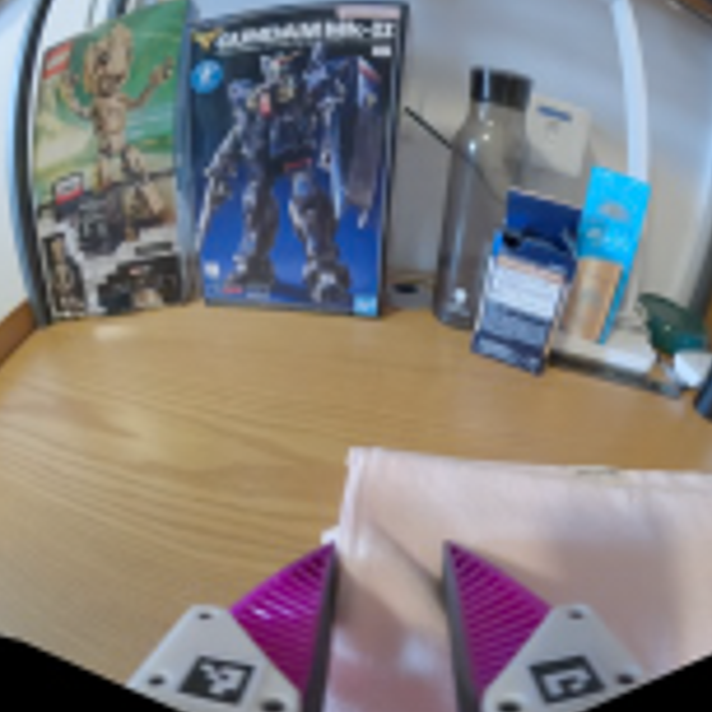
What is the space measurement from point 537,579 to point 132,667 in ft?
0.713

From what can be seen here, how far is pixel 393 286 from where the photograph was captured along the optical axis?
46.7cm

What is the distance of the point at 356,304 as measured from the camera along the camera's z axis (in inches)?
15.59

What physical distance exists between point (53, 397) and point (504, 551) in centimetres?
37.9

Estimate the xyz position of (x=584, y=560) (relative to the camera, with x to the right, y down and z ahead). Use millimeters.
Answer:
(129, 114, 183)

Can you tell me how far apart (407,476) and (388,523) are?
3.5 centimetres

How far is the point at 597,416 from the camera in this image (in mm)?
293

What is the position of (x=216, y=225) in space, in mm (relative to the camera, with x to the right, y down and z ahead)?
(-136, -128, 366)

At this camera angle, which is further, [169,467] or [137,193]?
[137,193]

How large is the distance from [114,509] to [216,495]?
0.234 ft

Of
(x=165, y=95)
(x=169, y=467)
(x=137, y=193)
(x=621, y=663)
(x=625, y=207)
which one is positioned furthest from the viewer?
(x=137, y=193)

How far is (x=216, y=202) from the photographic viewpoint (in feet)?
1.150

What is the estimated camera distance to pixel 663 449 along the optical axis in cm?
26.1

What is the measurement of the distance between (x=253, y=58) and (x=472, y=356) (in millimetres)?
330

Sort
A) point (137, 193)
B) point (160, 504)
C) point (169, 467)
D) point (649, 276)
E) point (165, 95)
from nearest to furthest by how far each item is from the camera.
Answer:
point (160, 504)
point (169, 467)
point (165, 95)
point (137, 193)
point (649, 276)

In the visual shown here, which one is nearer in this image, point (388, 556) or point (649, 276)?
point (388, 556)

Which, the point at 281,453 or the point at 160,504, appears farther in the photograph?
the point at 281,453

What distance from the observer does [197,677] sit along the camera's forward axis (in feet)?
0.210

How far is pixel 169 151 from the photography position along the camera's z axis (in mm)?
341

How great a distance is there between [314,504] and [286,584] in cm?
11.0

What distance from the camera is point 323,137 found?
302mm

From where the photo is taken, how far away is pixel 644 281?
48.3 cm

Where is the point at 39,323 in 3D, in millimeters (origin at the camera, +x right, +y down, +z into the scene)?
(-403, -52, 395)
